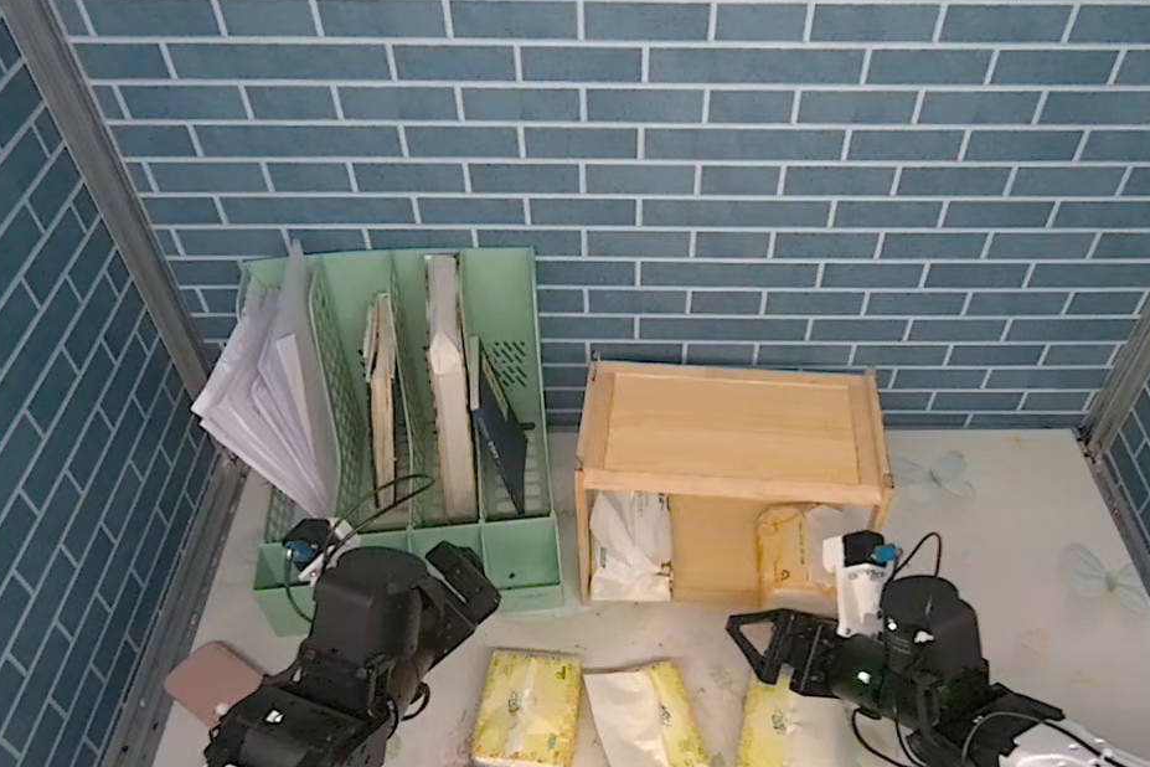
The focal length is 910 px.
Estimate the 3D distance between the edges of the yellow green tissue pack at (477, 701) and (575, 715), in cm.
10.3
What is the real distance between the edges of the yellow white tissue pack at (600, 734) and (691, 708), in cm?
9.7
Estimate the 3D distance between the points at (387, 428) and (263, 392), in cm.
16.4
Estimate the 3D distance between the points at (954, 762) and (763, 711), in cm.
30.1
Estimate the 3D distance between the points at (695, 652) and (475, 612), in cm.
37.6
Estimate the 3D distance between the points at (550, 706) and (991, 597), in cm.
53.6
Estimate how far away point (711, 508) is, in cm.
110.7
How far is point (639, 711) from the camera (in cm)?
92.4
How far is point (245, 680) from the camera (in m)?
0.975
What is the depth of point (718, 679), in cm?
100.2
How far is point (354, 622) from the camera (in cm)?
55.9
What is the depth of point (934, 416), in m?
1.269
